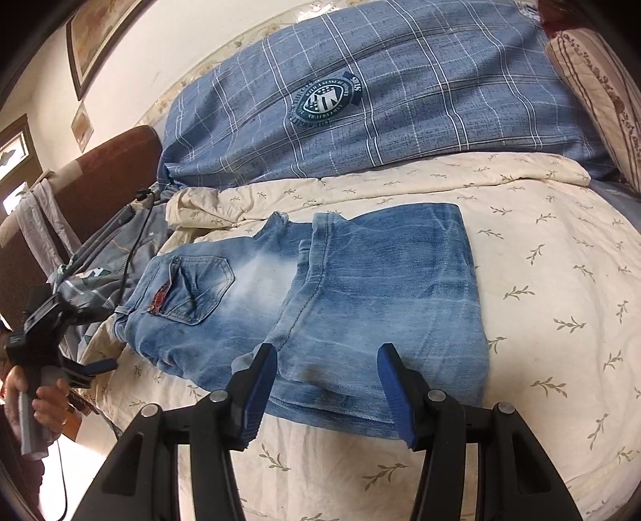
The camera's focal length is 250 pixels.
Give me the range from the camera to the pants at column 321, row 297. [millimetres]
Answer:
207mm
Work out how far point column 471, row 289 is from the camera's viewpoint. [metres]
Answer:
0.148m
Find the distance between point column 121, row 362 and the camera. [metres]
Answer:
0.270m
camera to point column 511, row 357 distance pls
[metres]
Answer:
0.121m
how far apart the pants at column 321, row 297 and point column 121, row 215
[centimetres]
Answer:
69.5cm
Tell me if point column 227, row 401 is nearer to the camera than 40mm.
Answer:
nope
